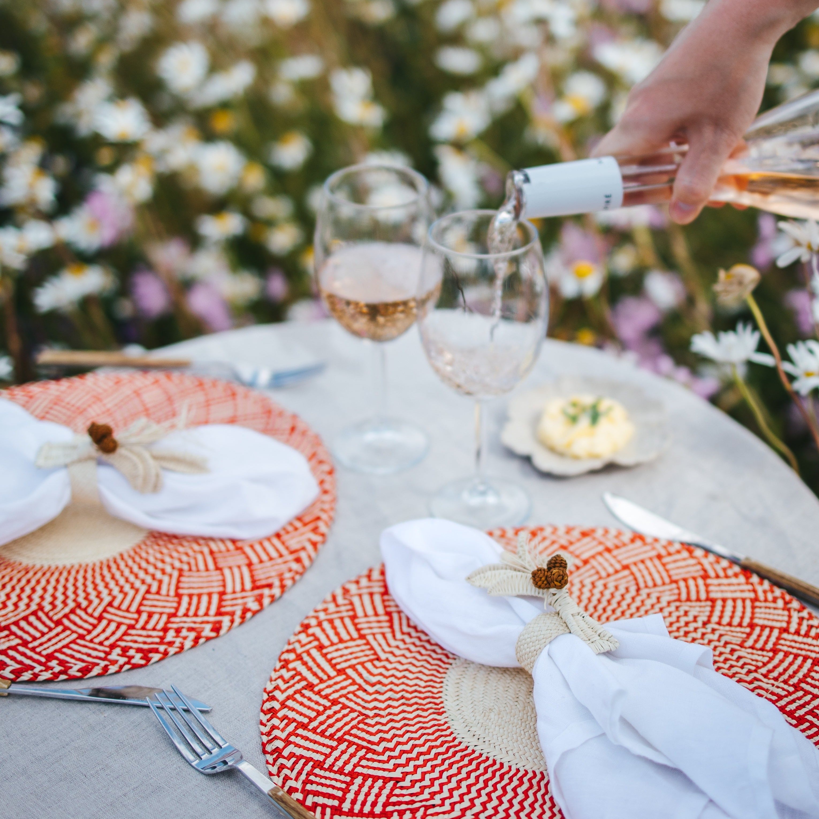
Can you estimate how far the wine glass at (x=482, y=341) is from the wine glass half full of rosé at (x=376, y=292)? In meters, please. approximately 0.105 meters
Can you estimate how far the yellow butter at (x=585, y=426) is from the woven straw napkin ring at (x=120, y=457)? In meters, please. approximately 0.310 meters
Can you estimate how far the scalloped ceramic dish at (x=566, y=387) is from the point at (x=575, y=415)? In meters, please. approximately 0.074 meters
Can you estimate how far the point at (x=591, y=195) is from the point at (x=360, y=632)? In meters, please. approximately 0.295 meters
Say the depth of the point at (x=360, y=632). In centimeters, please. approximately 66.1 centimeters
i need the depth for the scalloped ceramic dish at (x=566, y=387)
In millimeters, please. approximately 881 millimeters
